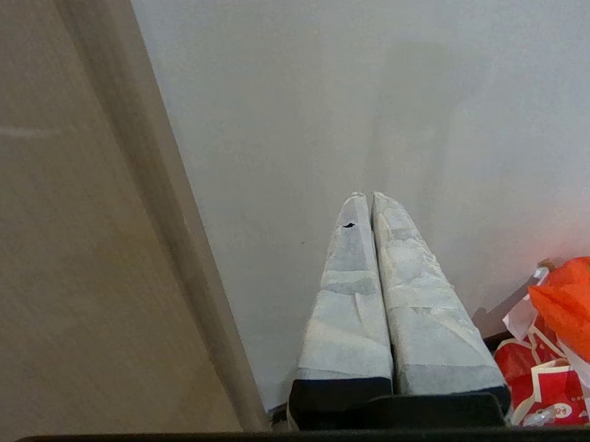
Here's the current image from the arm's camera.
the surface at [36, 263] observed depth: 0.237 meters.
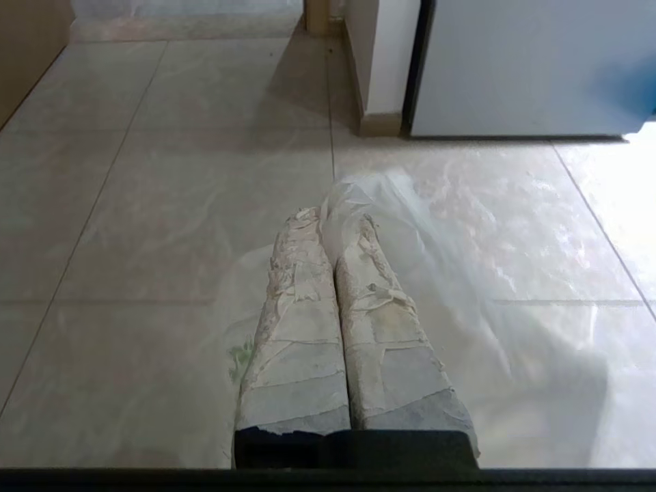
the surface at [301, 68] observed depth: 1.533 meters.
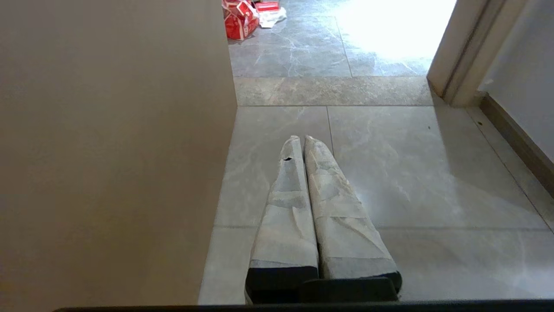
the surface at [107, 219] observed depth: 0.345 meters.
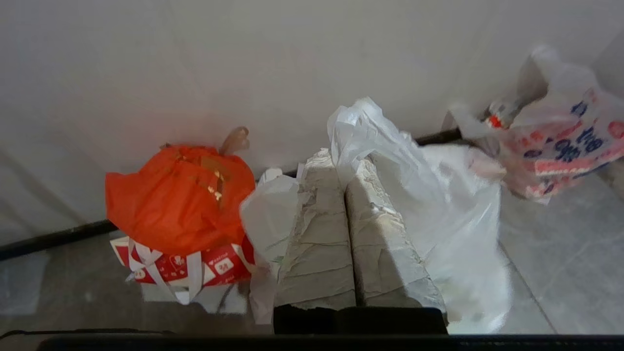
the surface at [467, 155] observed depth: 0.721 meters.
